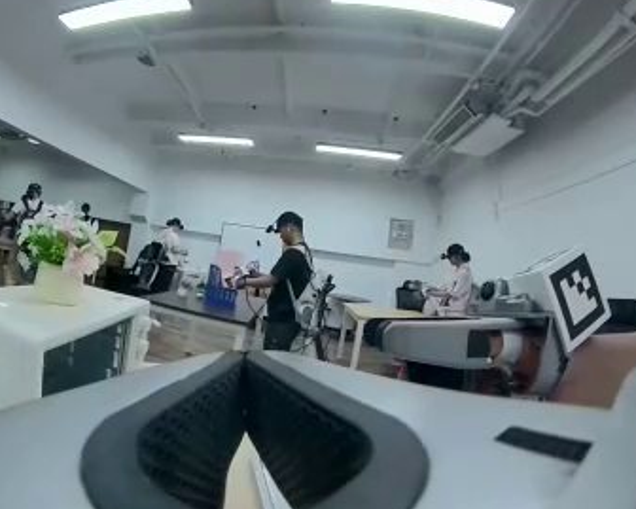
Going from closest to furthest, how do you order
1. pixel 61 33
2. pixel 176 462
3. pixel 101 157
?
pixel 176 462
pixel 61 33
pixel 101 157

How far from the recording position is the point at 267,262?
16.245ft

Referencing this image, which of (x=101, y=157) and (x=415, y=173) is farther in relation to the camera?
(x=415, y=173)

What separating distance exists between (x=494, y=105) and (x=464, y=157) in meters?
1.74

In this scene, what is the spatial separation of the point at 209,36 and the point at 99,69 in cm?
189.4

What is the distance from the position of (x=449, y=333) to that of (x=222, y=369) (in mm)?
165

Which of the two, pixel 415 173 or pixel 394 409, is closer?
pixel 394 409

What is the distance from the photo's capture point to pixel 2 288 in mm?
358

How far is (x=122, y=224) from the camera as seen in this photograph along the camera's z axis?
15.264ft

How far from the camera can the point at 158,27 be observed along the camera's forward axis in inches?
88.94

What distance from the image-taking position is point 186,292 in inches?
87.62

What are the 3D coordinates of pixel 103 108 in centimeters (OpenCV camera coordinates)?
(-317.7, -220.8, 314.4)

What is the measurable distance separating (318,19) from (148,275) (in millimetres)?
4247

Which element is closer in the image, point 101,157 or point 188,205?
point 101,157

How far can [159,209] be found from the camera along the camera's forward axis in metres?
4.87

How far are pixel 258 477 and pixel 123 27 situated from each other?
395.2 cm

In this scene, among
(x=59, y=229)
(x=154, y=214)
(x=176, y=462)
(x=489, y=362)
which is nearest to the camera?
(x=176, y=462)

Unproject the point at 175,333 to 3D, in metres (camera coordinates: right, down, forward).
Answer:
(-1.732, 1.049, 3.237)

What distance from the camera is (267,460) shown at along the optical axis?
0.10 metres

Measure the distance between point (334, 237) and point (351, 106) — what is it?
88.82 inches

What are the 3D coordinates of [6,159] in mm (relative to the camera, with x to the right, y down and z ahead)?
(-5182, -1498, 2815)

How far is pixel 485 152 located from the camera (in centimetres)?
365.0

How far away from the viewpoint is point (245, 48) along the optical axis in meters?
2.48
